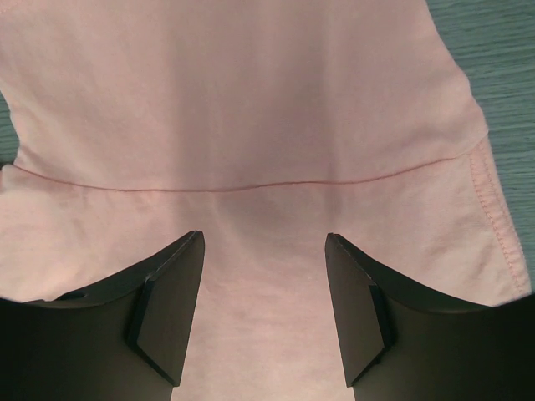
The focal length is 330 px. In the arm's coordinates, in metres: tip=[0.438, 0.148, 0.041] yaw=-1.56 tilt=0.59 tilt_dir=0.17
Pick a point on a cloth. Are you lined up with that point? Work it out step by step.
Cloth: at (268, 125)
Going straight down, the gripper lands at: (268, 221)
Error right in the image ~ 0.000 m
Error up in the image ~ 0.049 m
Image right, in the arm's axes = (cos(yaw), sin(yaw)) = (cos(-1.56), sin(-1.56)) = (0.011, -1.000)
Image up, in the arm's axes = (-sin(yaw), cos(yaw)) = (1.000, 0.011)
Move = error right * image right + error up * image up = 0.000 * (0.011, -1.000) + 0.049 * (1.000, 0.011) = (0.049, 0.001) m
Target = tip + move = (0.438, 0.148) + (0.049, 0.001) = (0.487, 0.149) m
Length of the move = sqrt(0.049**2 + 0.001**2) = 0.049 m
Lined up (within 0.02 m)? 0.049 >= 0.02, so no
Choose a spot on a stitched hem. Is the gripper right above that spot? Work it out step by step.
Stitched hem: at (486, 180)
Going straight down, the gripper lands at: (268, 221)
Error right in the image ~ 0.104 m
Error up in the image ~ 0.025 m
Image right, in the arm's axes = (cos(yaw), sin(yaw)) = (cos(-1.56), sin(-1.56)) = (0.011, -1.000)
Image up, in the arm's axes = (-sin(yaw), cos(yaw)) = (1.000, 0.011)
Move = error right * image right + error up * image up = 0.104 * (0.011, -1.000) + 0.025 * (1.000, 0.011) = (0.026, -0.104) m
Target = tip + move = (0.438, 0.148) + (0.026, -0.104) = (0.464, 0.044) m
Length of the move = sqrt(0.026**2 + (-0.104)**2) = 0.107 m
Lined up (within 0.02 m)? 0.107 >= 0.02, so no
